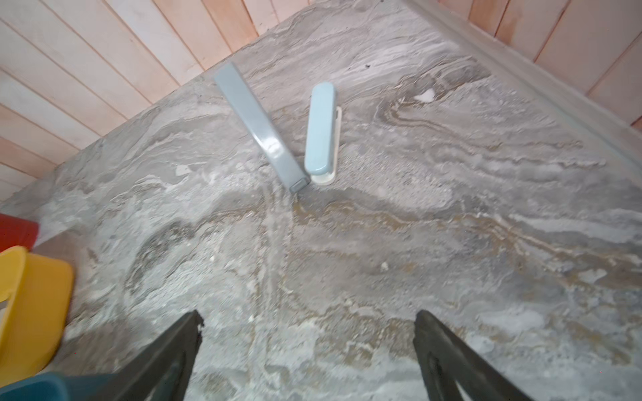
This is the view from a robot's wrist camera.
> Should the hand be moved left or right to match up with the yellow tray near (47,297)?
The yellow tray is positioned to the gripper's left.
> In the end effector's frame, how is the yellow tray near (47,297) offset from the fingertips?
Shift 34.9 cm left, 15.6 cm down and 14.6 cm forward.
